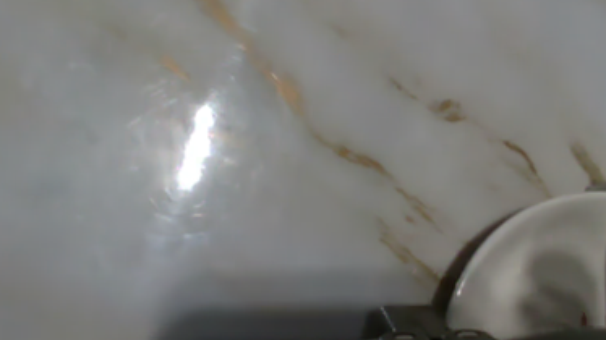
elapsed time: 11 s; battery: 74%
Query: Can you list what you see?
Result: A round white dish, dark gripper parts, a veined surface
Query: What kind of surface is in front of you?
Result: It is a glossy, pale, marble-look surface with brownish-gold veins.
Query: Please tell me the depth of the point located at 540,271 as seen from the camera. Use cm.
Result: Around 21.9 centimetres.
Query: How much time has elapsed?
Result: 11 s
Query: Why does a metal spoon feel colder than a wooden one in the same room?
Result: Metal conducts heat away from your skin faster than wood does.
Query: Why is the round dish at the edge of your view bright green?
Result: The round dish isn't green; it is white.
